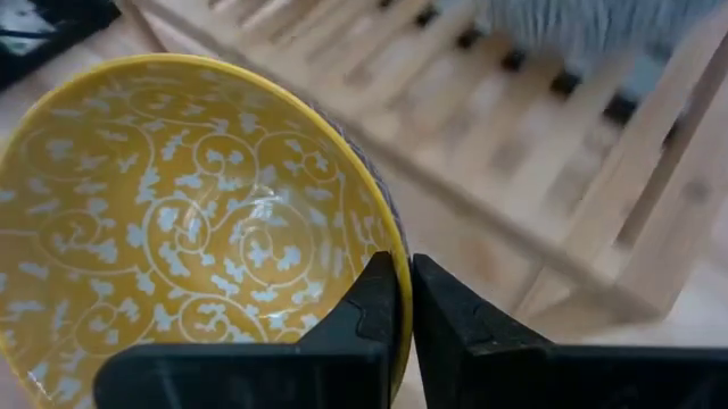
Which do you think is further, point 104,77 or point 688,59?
point 688,59

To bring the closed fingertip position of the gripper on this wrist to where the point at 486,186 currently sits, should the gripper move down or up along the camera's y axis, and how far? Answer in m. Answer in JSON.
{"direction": "up", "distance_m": 0.027}

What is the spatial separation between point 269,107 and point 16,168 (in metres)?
0.077

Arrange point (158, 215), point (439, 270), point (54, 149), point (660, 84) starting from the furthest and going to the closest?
point (660, 84)
point (158, 215)
point (54, 149)
point (439, 270)

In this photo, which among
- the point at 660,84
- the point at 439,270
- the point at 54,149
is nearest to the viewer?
the point at 439,270

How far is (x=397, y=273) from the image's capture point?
0.296ft

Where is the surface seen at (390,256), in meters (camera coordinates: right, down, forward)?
(0.006, 0.014, 0.103)

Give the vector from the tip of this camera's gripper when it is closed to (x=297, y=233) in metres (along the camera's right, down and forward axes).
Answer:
(-0.037, -0.008, 0.029)

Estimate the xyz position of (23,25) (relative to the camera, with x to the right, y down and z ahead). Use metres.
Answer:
(-0.455, -0.238, 0.481)

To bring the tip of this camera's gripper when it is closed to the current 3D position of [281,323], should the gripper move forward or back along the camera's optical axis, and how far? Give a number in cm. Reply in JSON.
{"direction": "forward", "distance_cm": 2.6}

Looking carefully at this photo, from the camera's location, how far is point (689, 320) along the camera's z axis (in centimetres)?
28.1

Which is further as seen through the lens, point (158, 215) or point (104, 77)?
point (158, 215)

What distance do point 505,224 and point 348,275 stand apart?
0.068m

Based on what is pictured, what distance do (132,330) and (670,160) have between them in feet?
0.711

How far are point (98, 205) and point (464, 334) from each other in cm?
13.1

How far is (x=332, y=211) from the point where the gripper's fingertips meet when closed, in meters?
0.035

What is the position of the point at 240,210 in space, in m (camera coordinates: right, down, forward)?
(-0.049, 0.002, 0.140)

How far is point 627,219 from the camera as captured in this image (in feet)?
0.457

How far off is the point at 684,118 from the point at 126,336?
237 millimetres

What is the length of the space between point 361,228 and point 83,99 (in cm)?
9.1

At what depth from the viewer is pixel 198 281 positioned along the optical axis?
0.139 metres

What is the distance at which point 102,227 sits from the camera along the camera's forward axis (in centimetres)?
13.0

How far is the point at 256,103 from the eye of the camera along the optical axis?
0.112m

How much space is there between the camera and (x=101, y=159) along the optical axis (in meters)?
0.123

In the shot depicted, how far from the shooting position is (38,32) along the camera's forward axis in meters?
0.476

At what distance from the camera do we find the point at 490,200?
0.488 feet

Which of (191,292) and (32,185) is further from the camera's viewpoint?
(191,292)
